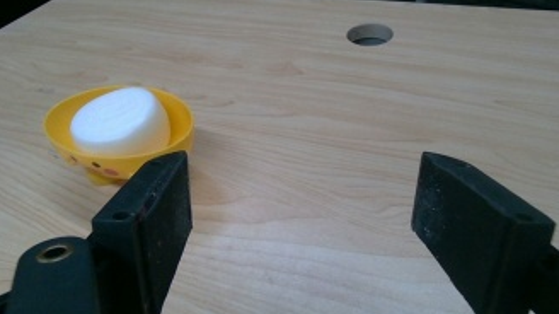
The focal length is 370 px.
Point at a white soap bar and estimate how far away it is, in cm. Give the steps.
Location: (120, 123)
Edges: (72, 133), (166, 114)
Span in pixels = √((166 - 72)² + (133 - 114)²) = 96 px
Actual span ≈ 6.3 cm
Distance = focal length × actual span / span in pixels = 370 × 6.3 / 96 = 24.3 cm
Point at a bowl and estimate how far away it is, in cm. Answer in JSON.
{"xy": [111, 169], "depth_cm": 24.9}
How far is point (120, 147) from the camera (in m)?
0.243
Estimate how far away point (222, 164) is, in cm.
29.8
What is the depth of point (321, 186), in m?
0.269
